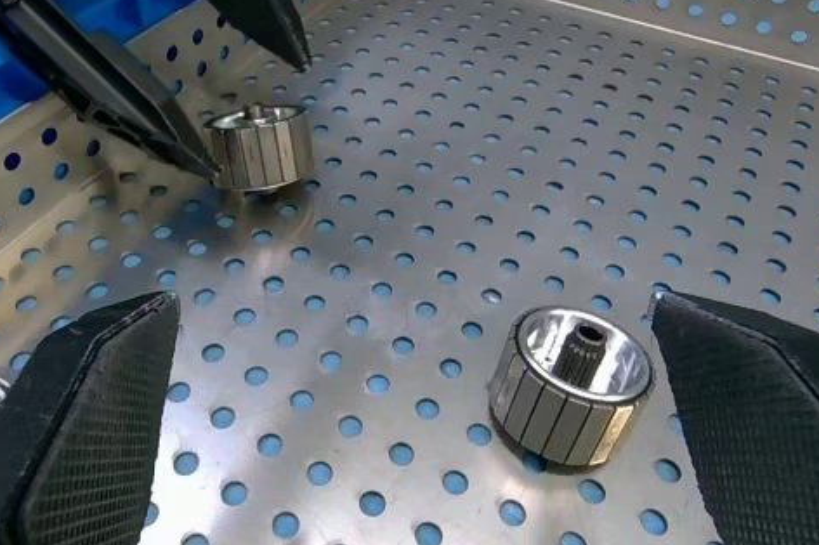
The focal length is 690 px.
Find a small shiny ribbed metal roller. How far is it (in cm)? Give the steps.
Position in the image: (571, 386)
Endpoints: (503, 353), (633, 418)
Span in pixels = √((633 - 503)² + (418 - 353)²) = 145 px
Real span ≈ 3.3 cm
Distance from the camera = focal length × real span / span in pixels = 690 × 3.3 / 145 = 15.7 cm
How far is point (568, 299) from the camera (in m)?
0.210
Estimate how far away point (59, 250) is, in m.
0.221
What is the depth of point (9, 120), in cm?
20.5
